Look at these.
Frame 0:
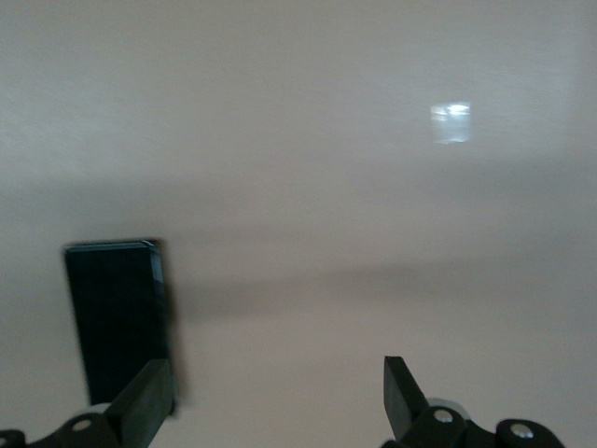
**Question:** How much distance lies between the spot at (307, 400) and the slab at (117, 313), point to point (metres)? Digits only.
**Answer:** 0.181

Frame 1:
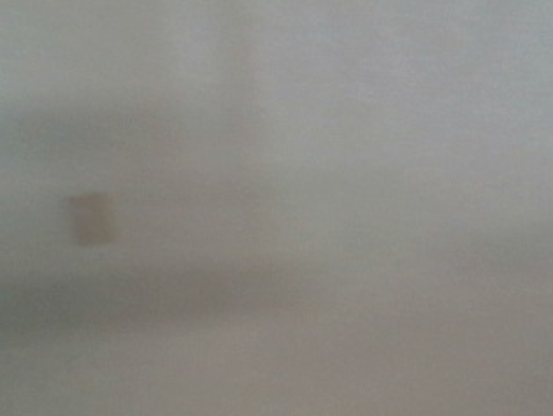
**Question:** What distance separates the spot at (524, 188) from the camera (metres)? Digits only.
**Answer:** 0.393

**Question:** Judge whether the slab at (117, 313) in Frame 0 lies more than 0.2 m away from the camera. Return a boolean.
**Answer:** True

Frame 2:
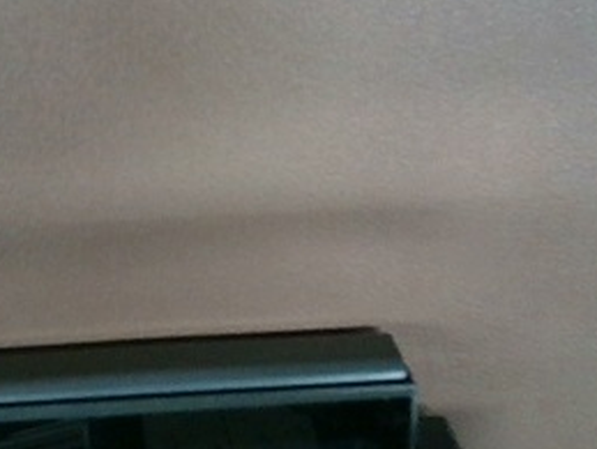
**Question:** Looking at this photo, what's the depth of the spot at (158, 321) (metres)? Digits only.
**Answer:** 0.144

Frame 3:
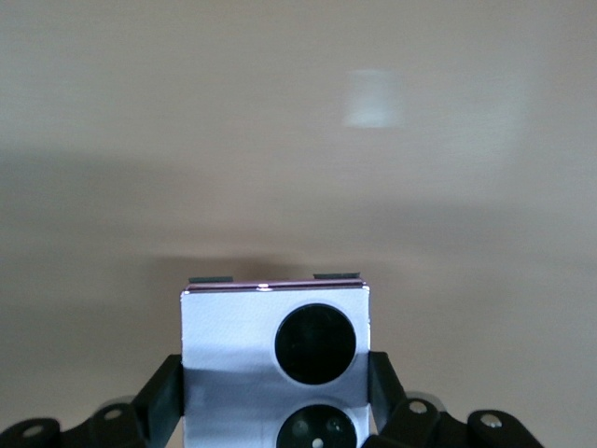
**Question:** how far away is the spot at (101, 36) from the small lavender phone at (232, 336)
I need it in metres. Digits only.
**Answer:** 0.146

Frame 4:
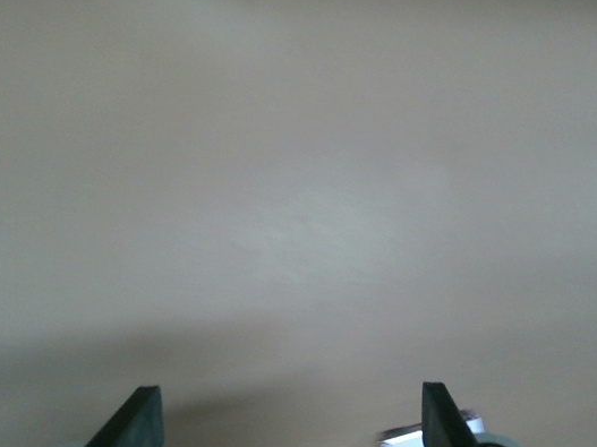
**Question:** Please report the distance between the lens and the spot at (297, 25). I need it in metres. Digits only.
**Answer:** 0.358

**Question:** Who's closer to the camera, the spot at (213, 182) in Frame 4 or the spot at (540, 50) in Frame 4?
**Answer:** spot at (213, 182) in Frame 4

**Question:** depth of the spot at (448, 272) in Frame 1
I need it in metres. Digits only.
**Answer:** 0.403

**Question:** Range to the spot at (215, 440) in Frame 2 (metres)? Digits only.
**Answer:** 0.136

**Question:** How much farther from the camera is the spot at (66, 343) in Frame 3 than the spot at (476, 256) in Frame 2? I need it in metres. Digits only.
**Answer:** 0.036

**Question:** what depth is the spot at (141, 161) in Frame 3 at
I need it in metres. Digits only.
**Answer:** 0.176

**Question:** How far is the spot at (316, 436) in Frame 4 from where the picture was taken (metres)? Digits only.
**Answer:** 0.317

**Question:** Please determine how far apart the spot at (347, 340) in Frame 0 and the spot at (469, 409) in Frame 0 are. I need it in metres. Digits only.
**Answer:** 0.141

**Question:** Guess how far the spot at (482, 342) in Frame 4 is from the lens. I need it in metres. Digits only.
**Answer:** 0.347

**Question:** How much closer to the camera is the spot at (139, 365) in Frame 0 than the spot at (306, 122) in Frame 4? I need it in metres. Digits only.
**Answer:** 0.048

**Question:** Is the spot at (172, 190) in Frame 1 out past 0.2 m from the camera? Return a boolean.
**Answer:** True

